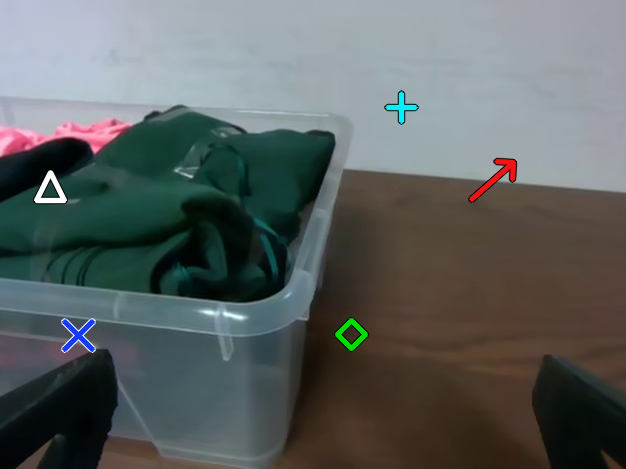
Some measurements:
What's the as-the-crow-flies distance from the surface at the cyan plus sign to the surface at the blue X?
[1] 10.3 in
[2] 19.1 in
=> 2
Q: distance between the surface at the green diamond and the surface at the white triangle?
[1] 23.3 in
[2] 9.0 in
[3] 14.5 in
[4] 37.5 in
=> 2
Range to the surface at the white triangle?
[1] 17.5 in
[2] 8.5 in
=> 2
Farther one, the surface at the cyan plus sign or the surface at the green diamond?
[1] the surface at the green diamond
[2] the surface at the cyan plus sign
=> 2
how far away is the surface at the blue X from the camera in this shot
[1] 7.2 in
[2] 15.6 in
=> 1
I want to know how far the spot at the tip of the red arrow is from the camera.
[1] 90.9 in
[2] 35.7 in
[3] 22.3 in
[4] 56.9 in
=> 3
